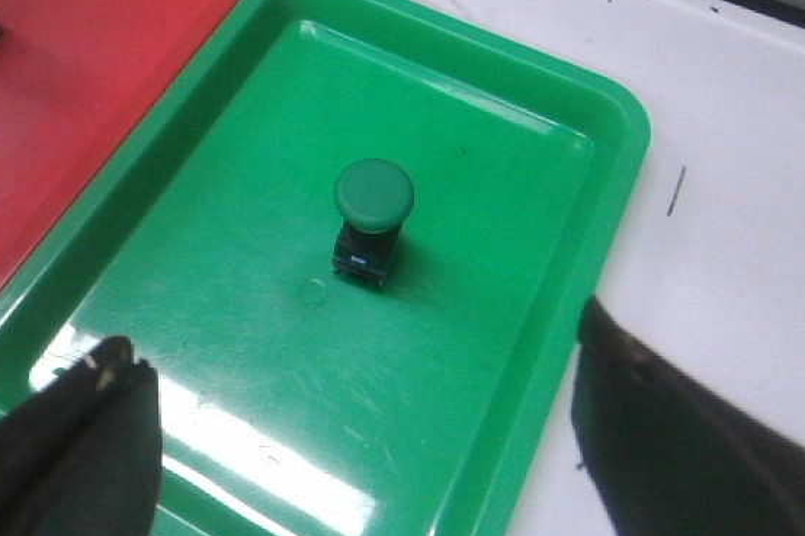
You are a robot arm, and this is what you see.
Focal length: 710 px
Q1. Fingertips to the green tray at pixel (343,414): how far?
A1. approximately 9.8 in

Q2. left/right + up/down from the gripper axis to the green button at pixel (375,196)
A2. 0.3 in to the right, 1.9 in down

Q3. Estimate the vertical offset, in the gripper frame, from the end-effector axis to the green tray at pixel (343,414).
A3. 6.2 in down

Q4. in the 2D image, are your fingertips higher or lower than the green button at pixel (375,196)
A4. lower

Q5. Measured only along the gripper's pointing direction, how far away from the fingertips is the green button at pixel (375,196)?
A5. approximately 8.3 in

